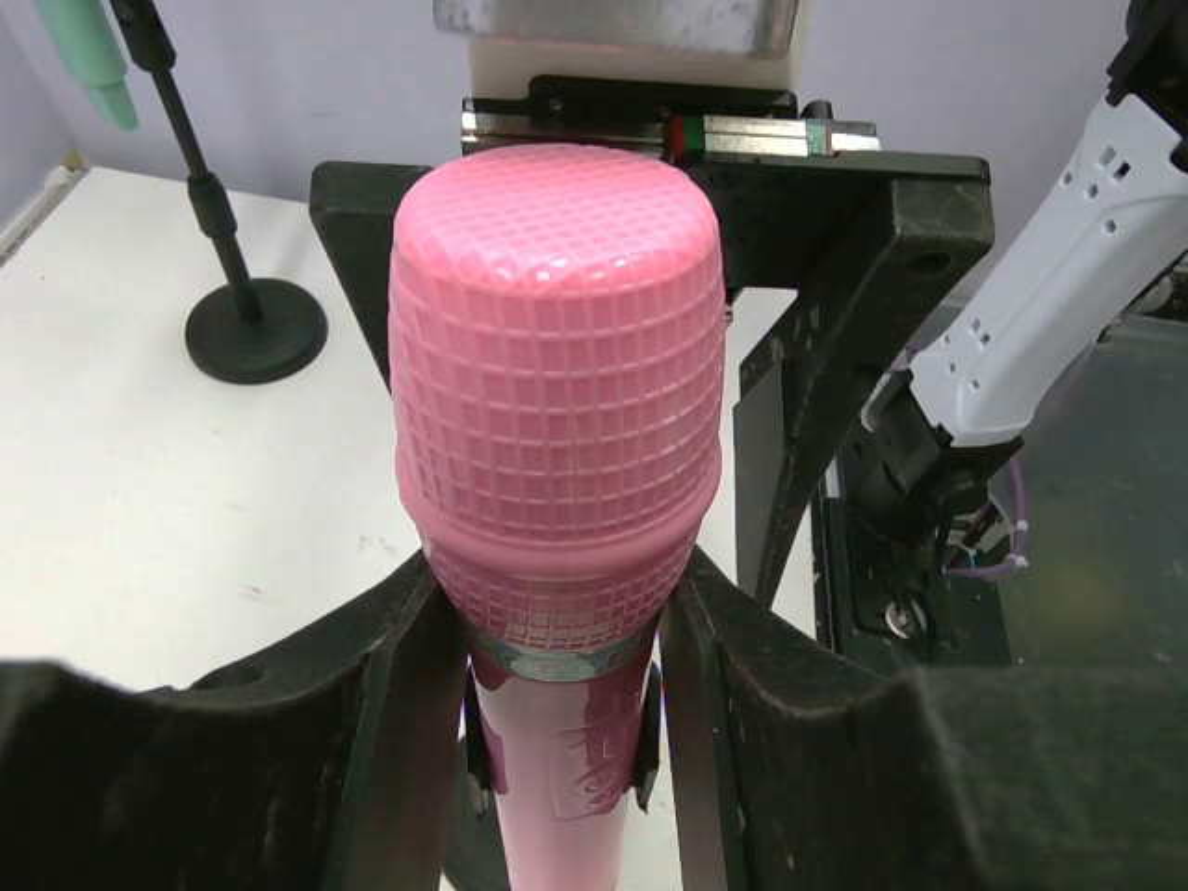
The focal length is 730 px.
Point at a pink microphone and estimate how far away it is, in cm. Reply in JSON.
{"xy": [559, 320], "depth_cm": 6.9}
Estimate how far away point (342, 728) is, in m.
0.069
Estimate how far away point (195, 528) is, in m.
0.503
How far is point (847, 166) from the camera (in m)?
0.130
